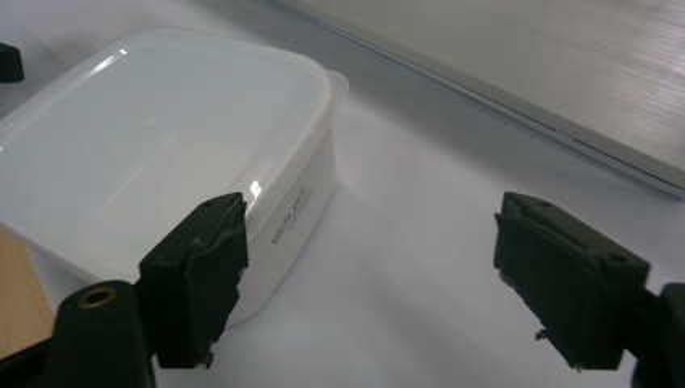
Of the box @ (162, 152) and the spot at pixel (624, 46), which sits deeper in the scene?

the spot at pixel (624, 46)

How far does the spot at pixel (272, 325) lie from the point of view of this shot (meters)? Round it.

approx. 0.15 m

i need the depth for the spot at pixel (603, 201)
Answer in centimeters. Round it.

approx. 17 cm

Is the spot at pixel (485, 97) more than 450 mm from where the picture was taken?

no

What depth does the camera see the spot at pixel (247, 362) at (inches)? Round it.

approx. 6 in

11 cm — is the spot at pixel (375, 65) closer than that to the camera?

no

